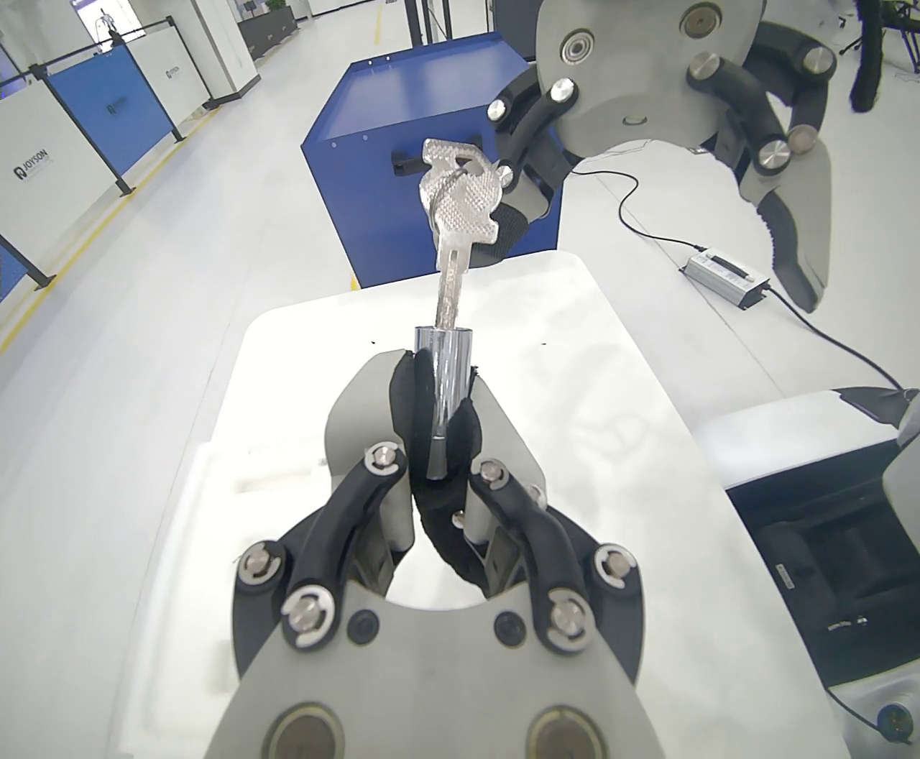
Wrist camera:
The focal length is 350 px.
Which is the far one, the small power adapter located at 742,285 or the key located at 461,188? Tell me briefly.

Probably the small power adapter.

